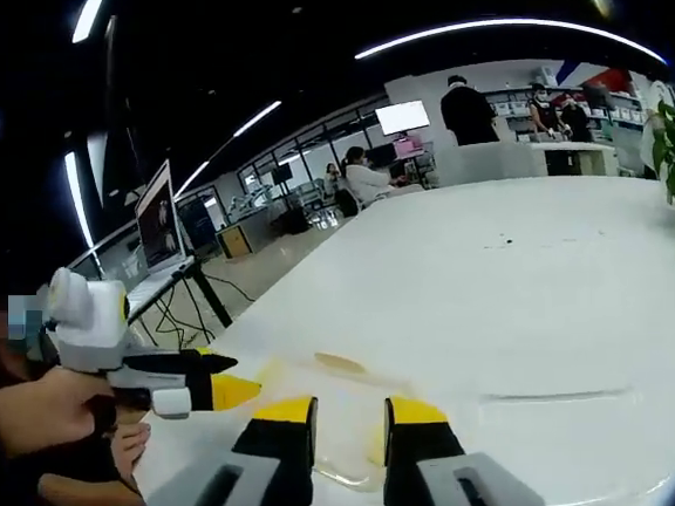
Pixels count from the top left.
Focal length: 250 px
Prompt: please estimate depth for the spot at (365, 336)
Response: 0.29 meters, roughly.

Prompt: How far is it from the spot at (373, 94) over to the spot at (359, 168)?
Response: I get 3.48 meters.

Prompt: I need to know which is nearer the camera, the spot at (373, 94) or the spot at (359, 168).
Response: That would be the spot at (359, 168).

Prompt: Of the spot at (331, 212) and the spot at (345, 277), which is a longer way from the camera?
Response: The spot at (331, 212), it's more distant.

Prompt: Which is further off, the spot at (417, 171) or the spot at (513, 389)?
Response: My answer is the spot at (417, 171).

